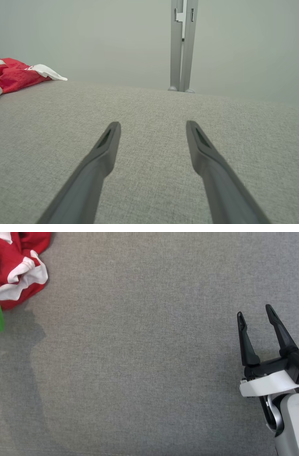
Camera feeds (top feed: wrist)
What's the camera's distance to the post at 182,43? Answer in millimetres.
560 mm
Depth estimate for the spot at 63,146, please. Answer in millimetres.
199 mm
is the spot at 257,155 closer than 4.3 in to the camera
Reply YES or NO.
NO
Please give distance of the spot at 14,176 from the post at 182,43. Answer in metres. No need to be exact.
0.56 m
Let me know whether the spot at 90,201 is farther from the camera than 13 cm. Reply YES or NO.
NO
